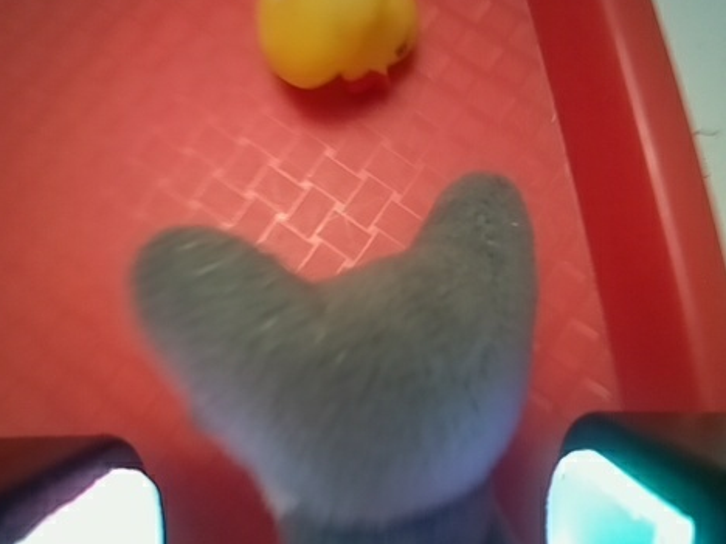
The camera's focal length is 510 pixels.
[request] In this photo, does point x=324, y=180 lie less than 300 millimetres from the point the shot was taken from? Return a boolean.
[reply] true
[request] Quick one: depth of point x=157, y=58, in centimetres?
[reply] approximately 11.4 centimetres
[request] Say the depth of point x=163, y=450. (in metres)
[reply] approximately 0.103 metres
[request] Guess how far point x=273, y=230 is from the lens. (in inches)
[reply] approximately 4.3 inches
